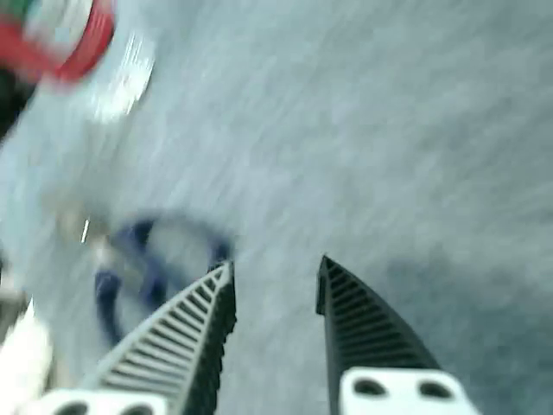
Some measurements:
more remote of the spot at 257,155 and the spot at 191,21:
The spot at 191,21
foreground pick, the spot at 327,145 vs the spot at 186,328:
The spot at 186,328
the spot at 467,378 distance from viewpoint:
141 mm
